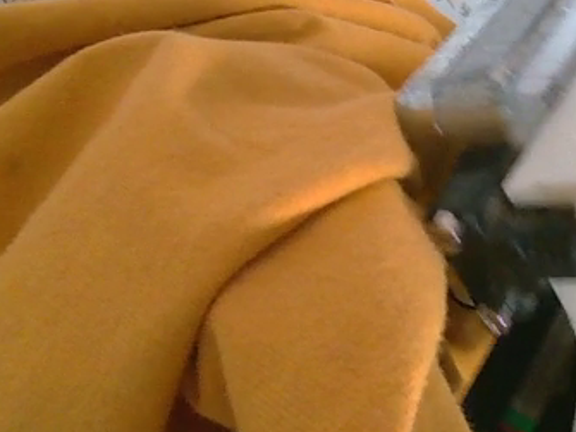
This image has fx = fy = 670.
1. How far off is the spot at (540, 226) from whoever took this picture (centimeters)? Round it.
10 centimeters or so.
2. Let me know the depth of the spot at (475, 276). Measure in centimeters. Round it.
I'd estimate 11 centimeters.
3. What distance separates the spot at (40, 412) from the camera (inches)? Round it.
Around 4 inches.
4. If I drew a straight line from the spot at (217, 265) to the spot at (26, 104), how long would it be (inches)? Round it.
Roughly 3 inches in a straight line.
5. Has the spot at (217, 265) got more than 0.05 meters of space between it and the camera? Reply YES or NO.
YES
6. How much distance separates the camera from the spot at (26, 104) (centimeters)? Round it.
Its depth is about 14 centimeters.
